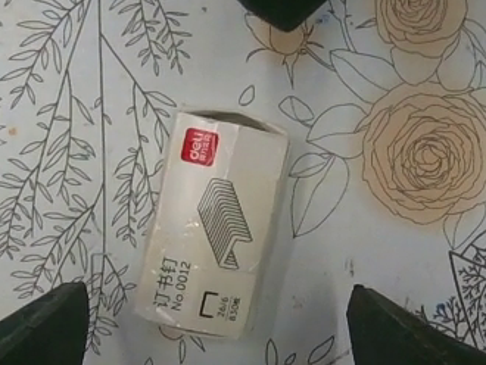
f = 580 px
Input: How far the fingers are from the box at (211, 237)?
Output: 16mm
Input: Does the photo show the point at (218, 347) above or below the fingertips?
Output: below
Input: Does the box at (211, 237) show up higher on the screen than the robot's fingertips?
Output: yes
